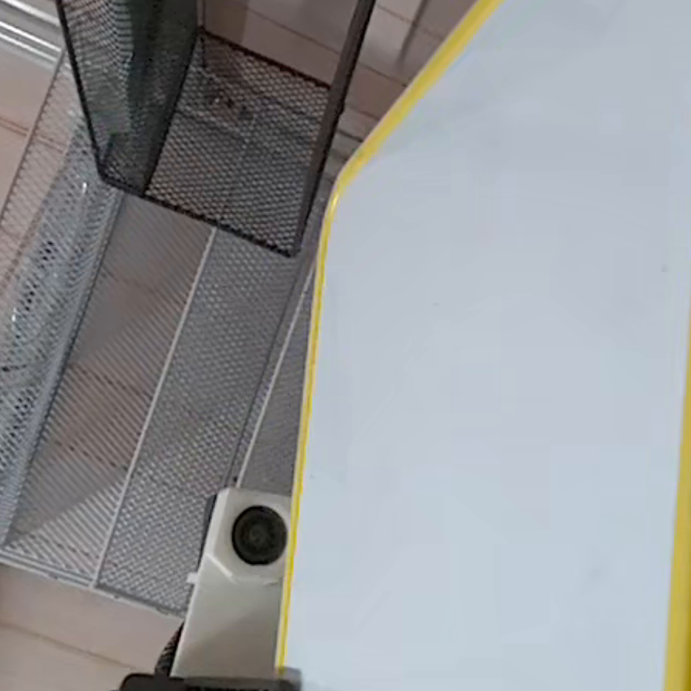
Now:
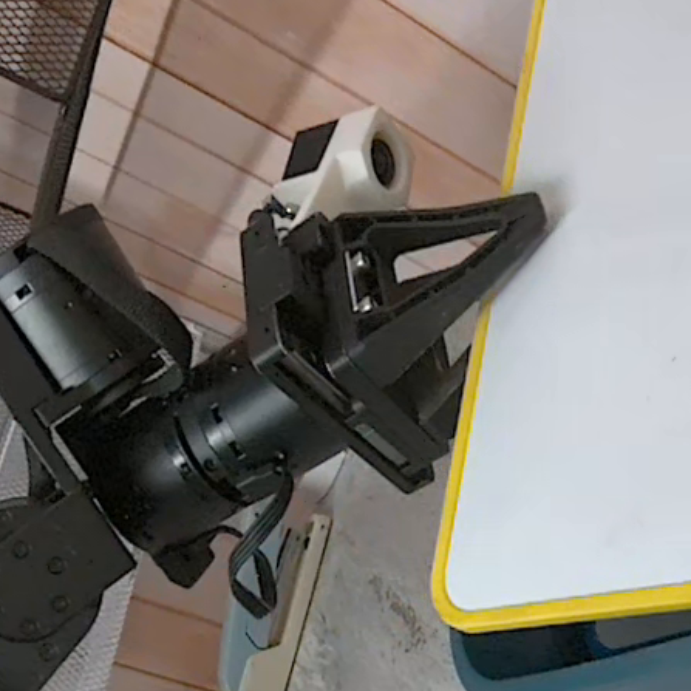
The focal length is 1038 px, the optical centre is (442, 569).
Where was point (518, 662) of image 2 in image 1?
out of view
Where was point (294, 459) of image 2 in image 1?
moved
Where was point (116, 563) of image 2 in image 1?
moved
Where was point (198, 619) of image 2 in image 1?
hidden
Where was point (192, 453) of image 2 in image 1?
moved
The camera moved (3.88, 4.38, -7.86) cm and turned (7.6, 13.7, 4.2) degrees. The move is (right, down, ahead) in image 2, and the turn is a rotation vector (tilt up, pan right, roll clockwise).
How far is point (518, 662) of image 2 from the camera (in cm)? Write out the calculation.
Same point in image 1: out of view, so can't triangulate
Depth by eye ≈ 35.8 cm
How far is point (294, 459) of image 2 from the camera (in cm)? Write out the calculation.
Same point in image 1: it moved, so can't triangulate
Depth by eye ≈ 38.5 cm
